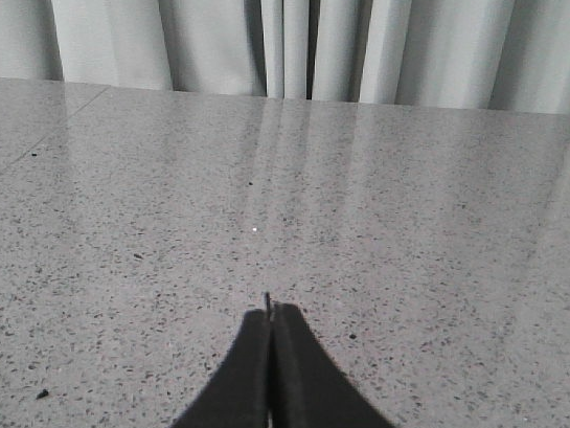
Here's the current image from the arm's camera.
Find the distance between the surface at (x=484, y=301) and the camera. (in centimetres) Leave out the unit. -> 27.2
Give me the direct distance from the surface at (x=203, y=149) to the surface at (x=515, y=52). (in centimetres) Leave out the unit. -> 41.0
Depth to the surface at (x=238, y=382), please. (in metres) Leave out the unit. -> 0.082
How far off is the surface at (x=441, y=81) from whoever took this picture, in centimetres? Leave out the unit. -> 63.3
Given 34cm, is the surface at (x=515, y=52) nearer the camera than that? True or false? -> False
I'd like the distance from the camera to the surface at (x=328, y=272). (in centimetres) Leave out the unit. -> 28.6
